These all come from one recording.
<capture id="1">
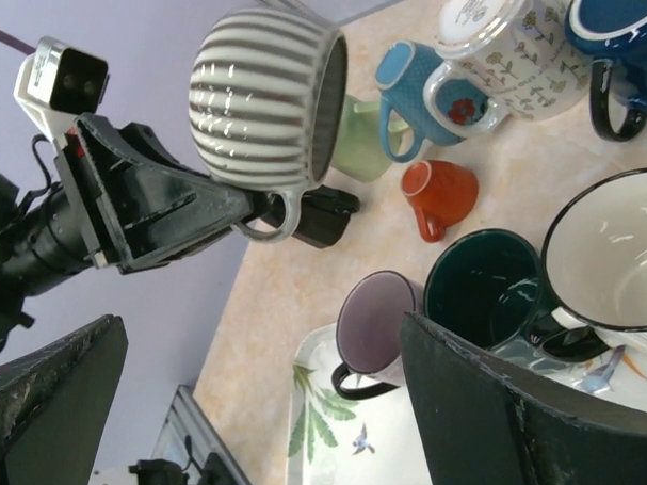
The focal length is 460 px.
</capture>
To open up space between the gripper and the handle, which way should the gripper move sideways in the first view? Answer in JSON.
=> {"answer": "left"}
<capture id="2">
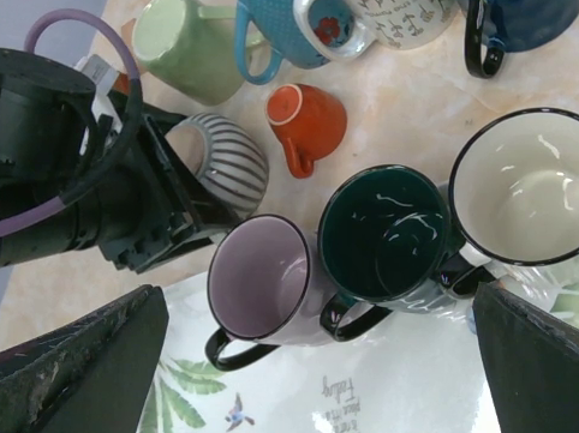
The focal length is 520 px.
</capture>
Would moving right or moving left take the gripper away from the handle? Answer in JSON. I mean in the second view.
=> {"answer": "left"}
